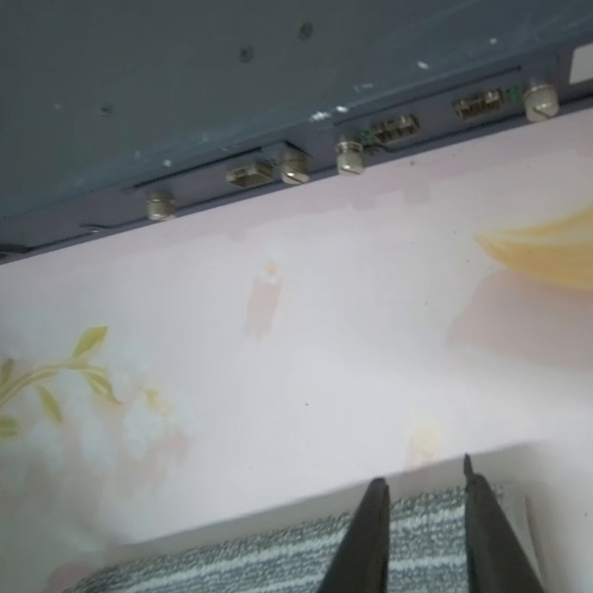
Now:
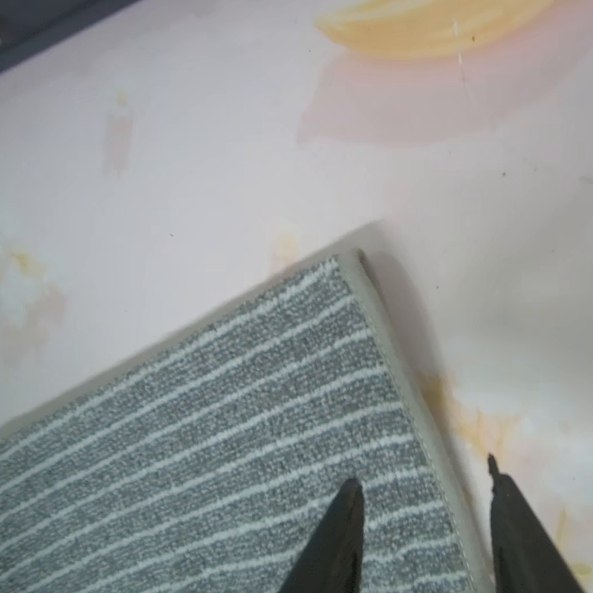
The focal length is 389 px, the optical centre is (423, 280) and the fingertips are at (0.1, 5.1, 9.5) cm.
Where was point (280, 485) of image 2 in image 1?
out of view
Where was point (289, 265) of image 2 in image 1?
[428, 462]
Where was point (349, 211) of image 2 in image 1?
[497, 422]
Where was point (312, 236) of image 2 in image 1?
[455, 438]
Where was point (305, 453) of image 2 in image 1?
out of view
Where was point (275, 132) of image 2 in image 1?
[423, 331]
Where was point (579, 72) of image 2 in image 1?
out of view
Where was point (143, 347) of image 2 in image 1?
[265, 507]
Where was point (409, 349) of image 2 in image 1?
[556, 576]
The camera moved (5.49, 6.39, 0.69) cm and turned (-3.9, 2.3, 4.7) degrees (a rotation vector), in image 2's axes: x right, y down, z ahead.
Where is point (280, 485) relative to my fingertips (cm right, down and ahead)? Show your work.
Same point in image 1: out of view, so can't triangulate
Estimated depth ≈ 16.1 cm
Right of the camera ≈ -5.9 cm
Down from the camera ≈ 7.9 cm
From the fingertips = (right, down, depth) - fingertips = (-5.9, 7.9, 16.1) - (0.1, 5.1, 9.5) = (-6.0, 2.8, 6.6) cm
Between the fingers? no
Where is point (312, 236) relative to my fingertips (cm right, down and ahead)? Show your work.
Same point in image 1: (455, 438)
Lens distortion: small, but non-square pixels can throw off triangulation
Estimated depth ≈ 15.5 cm
Right of the camera ≈ -4.4 cm
Down from the camera ≈ -1.6 cm
From the fingertips = (right, down, depth) - fingertips = (-4.4, -1.6, 15.5) - (0.1, 5.1, 9.5) = (-4.5, -6.7, 6.0) cm
Between the fingers? no
